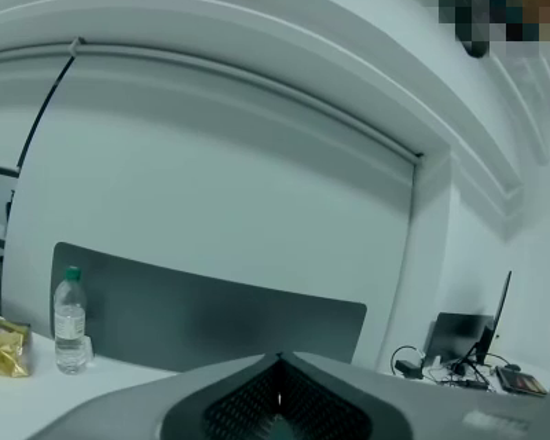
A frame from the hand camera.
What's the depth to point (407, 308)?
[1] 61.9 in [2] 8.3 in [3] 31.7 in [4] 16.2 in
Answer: 3
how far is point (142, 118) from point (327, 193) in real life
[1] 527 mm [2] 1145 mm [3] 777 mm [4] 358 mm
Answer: 3
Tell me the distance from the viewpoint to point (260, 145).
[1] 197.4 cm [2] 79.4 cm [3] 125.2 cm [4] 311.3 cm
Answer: 2
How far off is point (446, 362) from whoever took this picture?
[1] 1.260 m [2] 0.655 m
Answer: 2
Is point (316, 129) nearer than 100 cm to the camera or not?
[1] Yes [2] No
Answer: 1
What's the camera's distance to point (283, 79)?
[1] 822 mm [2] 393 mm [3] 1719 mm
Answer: 1
